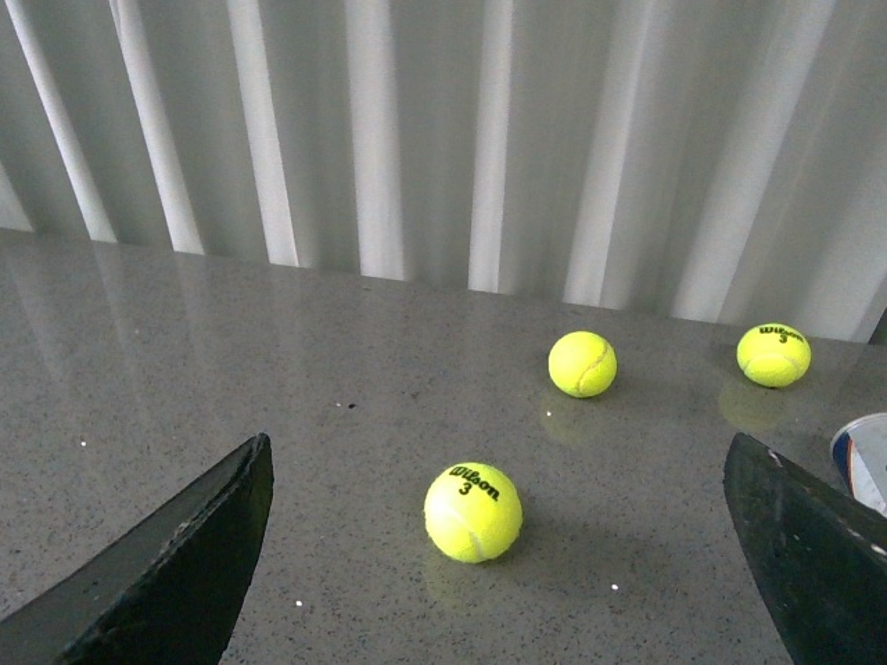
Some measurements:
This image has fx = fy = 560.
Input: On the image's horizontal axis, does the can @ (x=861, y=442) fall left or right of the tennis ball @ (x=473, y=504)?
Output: right
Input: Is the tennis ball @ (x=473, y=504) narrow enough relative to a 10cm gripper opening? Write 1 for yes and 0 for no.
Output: 1
